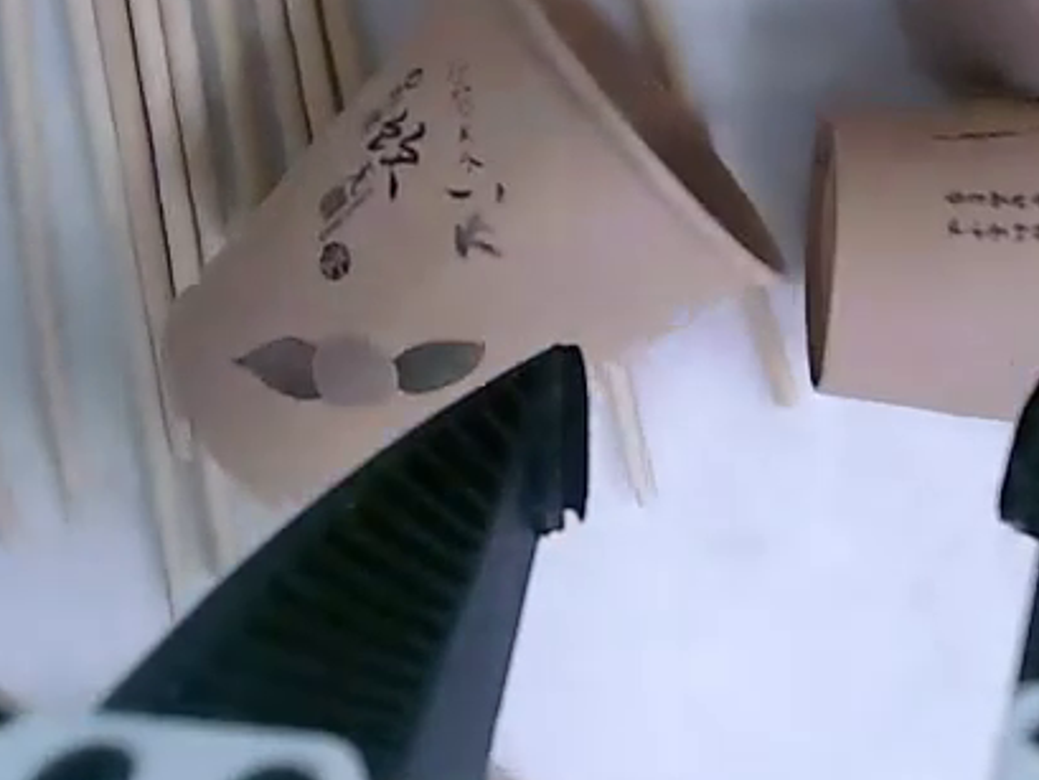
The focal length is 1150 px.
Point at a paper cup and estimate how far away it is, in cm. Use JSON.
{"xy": [514, 194], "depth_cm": 17.0}
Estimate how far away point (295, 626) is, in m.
0.090
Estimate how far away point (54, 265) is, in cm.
22.9
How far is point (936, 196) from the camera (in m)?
0.189
